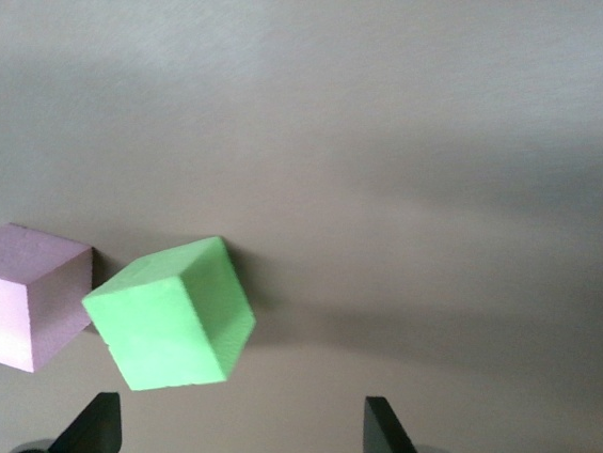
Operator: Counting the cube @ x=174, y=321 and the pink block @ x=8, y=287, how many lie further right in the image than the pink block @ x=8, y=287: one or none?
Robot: one
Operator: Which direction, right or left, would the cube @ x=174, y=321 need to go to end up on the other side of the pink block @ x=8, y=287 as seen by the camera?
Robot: left
